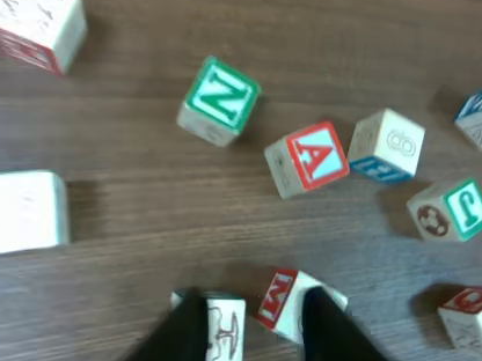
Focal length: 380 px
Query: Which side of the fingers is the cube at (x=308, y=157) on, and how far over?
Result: Right 0.024 m
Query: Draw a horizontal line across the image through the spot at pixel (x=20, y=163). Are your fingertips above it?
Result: No
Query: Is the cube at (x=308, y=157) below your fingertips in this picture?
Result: No
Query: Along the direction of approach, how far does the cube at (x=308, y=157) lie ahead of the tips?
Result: 0.102 m
